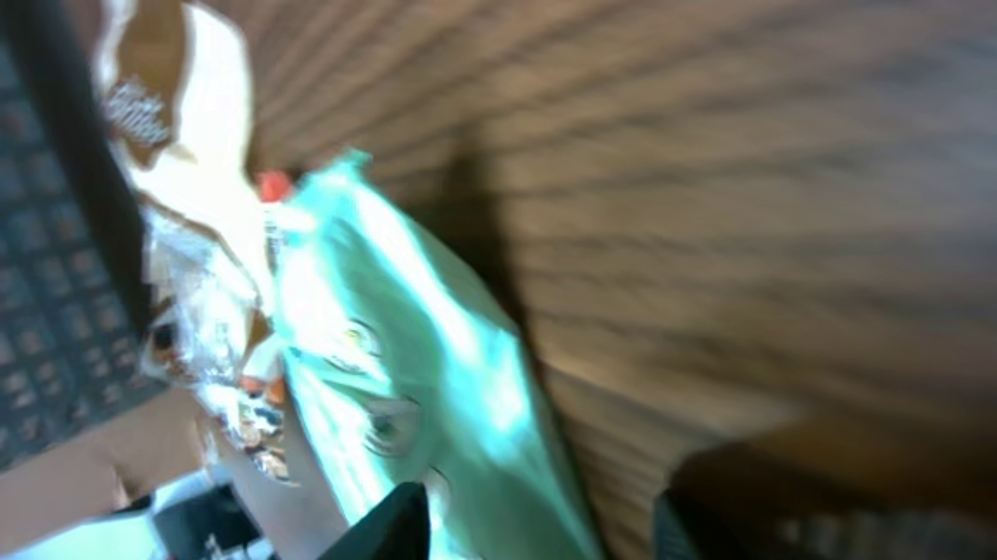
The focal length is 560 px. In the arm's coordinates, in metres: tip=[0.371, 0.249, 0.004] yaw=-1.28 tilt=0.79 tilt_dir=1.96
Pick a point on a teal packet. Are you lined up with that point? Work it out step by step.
Teal packet: pixel (417, 394)
Spot straight below the gripper: (597, 474)
Gap right in the image ≈ -0.033 m
Gap up in the image ≈ 0.009 m
Image right, in the arm's axes = (cos(yaw), sin(yaw)) = (cos(-1.28), sin(-1.28)) = (0.287, -0.958)
Image up, in the arm's axes = (-sin(yaw), cos(yaw)) = (0.958, 0.287)
Move = gap right × image right + gap up × image up = -0.033 × (0.287, -0.958) + 0.009 × (0.958, 0.287) = (-0.001, 0.034) m
Goal = tip + move = (0.371, 0.249) + (-0.001, 0.034) = (0.370, 0.283) m
Length of the move = √((-0.001)² + 0.034²) = 0.034 m
Lined up (within 0.02 m)? 0.034 ≥ 0.02, so no
